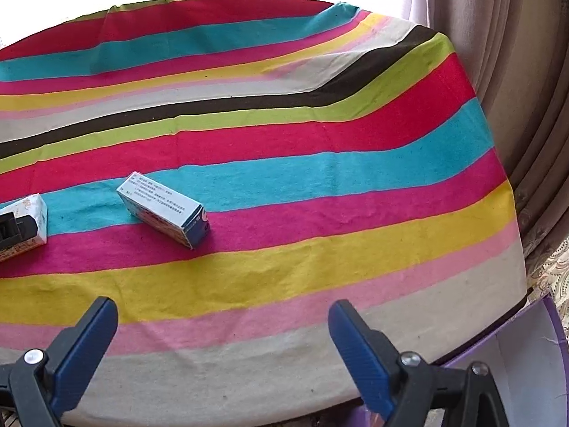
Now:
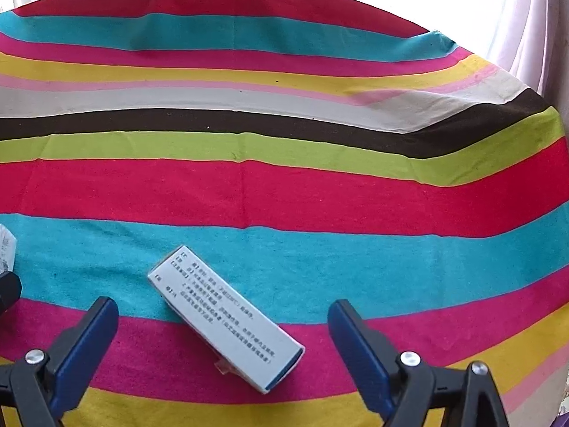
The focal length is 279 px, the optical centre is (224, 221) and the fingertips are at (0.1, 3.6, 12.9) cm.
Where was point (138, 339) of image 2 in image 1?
[116, 237]
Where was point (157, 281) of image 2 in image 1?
[121, 190]
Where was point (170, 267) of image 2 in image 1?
[127, 182]
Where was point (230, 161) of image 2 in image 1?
[168, 134]
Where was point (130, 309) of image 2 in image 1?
[110, 222]
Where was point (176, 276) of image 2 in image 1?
[131, 185]
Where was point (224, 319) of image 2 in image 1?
[157, 198]
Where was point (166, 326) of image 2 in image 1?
[132, 226]
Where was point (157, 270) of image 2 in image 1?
[121, 186]
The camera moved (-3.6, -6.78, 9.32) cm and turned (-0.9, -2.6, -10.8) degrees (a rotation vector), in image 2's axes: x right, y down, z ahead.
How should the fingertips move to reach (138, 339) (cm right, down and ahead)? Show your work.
In image 1: (116, 237)
Lens distortion: too large to triangulate
Depth by eye ≈ 13.1 cm
Right of the camera ≈ -4.5 cm
Down from the camera ≈ 6.2 cm
From the fingertips = (right, down, depth) - fingertips = (-4.5, 6.2, 13.1) - (0.1, 3.6, 12.9) = (-4.6, 2.6, 0.2) cm
Between the fingers? no
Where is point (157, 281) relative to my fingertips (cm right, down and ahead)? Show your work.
In image 1: (121, 190)
Lens distortion: small
Corrected for the turn = (121, 190) rotated by (0.9, 2.6, 10.8) degrees = (143, 169)
Shift in y = 169 - 281 = -112 px
Pixels from centre = 169 - 221 = -52 px
Depth = (focal length * move down - pixels from centre * move ahead) / shift = (279 * (-6.78) - (-52) * 9.32) / (-112) = (-1891.62 - (-484.64)) / (-112) = -1406.98 / (-112) = 12.6 cm
Right of the camera ≈ -3.1 cm
Down from the camera ≈ 2.8 cm
From the fingertips = (right, down, depth) - fingertips = (-3.1, 2.8, 12.6) - (0.1, 3.6, 12.9) = (-3.2, -0.8, -0.3) cm
Between the fingers? maybe
